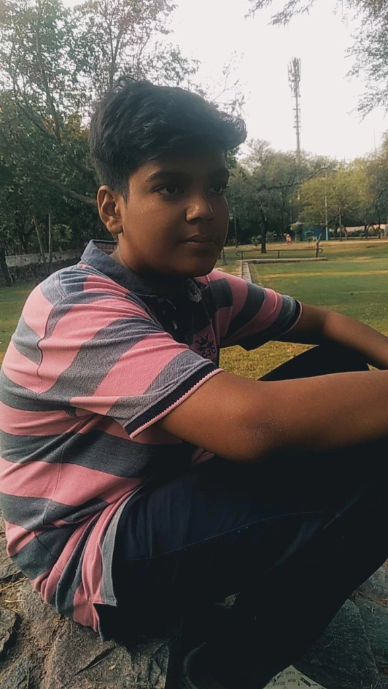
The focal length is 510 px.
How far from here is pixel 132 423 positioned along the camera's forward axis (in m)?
0.84

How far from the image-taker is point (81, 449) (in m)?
0.99

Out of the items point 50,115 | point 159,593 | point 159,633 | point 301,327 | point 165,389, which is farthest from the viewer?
point 50,115

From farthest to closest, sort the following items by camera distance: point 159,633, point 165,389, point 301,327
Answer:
point 301,327 > point 159,633 > point 165,389

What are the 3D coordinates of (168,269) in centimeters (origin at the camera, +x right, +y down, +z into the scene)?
(-6, -17, 114)

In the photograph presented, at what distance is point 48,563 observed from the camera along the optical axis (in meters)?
1.05

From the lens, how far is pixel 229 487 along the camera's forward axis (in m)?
0.96

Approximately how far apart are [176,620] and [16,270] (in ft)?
53.2

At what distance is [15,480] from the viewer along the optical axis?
1053mm

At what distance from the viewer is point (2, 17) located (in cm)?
1002

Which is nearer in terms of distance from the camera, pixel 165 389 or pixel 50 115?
pixel 165 389

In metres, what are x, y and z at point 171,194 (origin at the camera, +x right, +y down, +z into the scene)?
(-0.05, -0.32, 1.08)

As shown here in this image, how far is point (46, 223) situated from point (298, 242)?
18.3 meters

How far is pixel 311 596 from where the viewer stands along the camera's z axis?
0.96 metres

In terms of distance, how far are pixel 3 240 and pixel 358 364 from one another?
17.2 metres

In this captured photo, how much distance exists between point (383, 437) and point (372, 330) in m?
0.73

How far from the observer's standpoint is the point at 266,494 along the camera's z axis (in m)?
0.94

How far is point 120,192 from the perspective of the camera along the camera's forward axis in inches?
45.2

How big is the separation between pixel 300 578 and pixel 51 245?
1691 centimetres

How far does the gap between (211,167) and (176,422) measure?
601mm

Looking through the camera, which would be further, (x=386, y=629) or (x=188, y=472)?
(x=386, y=629)

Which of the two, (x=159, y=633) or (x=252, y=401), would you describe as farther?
(x=159, y=633)

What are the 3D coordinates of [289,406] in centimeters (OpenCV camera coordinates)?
(16, 11, 87)
